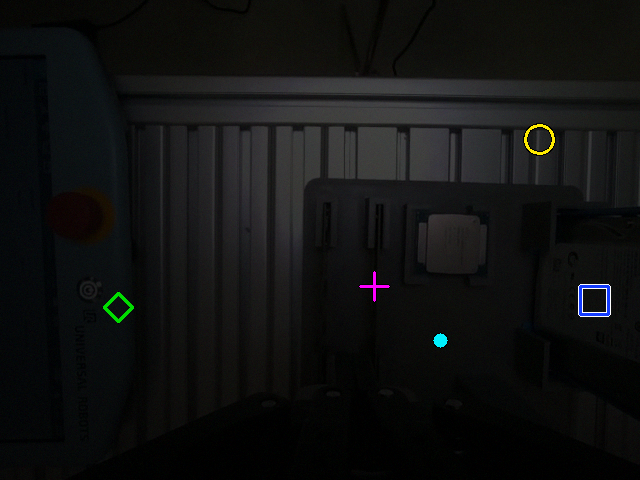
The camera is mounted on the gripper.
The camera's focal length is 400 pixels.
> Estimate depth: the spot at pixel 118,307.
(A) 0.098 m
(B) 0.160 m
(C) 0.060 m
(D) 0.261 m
D
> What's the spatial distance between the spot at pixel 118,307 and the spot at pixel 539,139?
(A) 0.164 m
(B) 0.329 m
B
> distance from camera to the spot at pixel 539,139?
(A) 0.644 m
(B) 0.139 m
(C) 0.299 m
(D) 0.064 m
C
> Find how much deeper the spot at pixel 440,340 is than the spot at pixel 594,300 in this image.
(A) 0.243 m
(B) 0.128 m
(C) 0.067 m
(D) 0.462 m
C
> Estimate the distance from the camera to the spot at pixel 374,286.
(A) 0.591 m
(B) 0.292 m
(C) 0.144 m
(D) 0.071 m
B
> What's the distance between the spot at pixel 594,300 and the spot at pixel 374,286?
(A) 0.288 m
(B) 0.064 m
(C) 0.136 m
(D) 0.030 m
C
